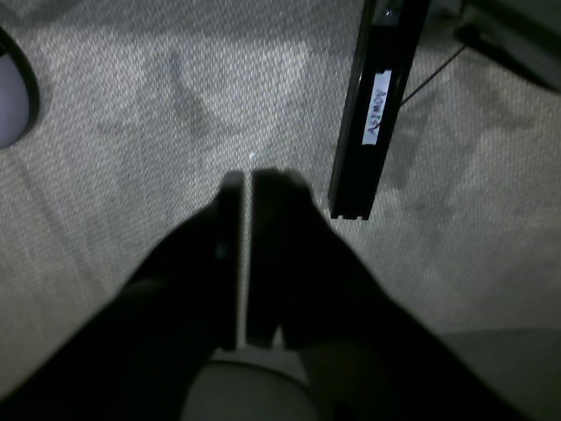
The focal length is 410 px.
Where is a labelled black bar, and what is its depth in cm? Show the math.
Position in the image: (378, 105)
Opposite edges: (349, 86), (401, 97)
Apparent span = sqrt((401 - 349)**2 + (97 - 86)**2) = 53 px
True span ~ 6.7 cm
Distance from the camera = focal length * true span / apparent span = 410 * 6.7 / 53 = 51.8 cm
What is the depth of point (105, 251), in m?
0.754
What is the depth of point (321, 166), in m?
0.633
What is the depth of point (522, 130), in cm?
57.7
